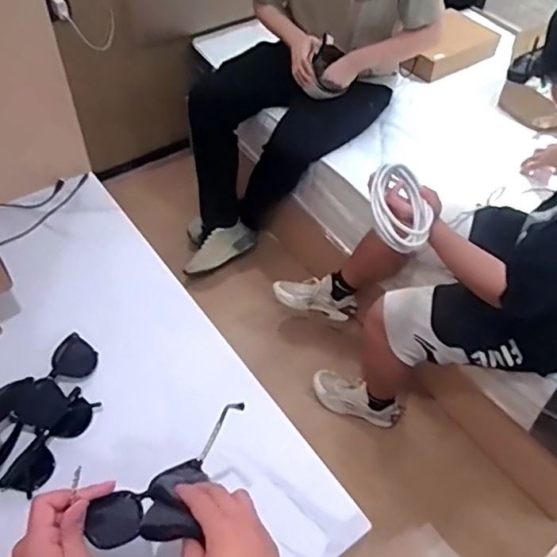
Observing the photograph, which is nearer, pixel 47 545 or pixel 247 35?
pixel 47 545

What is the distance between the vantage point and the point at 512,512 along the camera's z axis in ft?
5.02

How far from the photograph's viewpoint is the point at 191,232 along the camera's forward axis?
6.706ft

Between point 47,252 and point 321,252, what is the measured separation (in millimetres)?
1173

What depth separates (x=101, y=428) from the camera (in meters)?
0.73

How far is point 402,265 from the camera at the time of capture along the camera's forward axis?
5.563 feet

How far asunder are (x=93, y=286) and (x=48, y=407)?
0.647ft

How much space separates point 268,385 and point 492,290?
1.07 m

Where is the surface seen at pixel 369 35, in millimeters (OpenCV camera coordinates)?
(273, -731, 1684)

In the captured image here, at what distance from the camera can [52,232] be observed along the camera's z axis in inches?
37.33

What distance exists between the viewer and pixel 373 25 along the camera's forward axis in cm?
166.4

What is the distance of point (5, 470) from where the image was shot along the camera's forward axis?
0.69 metres

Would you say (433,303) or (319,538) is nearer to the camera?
(319,538)

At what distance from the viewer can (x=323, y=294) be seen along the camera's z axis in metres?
1.77

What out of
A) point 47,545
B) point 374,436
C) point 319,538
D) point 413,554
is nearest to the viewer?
point 47,545

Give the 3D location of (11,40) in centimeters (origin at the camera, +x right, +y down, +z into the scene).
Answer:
(-38.9, -34.6, 81.6)

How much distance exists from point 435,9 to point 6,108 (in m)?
1.28

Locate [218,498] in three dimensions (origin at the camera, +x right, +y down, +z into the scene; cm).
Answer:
(-5.8, 21.4, 54.4)

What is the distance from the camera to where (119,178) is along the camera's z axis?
88.46 inches

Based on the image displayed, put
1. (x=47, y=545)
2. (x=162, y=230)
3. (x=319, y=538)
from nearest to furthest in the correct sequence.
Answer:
(x=47, y=545), (x=319, y=538), (x=162, y=230)

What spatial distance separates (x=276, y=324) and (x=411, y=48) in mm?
1037

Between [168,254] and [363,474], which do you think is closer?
[363,474]

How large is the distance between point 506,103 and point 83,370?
5.556 ft
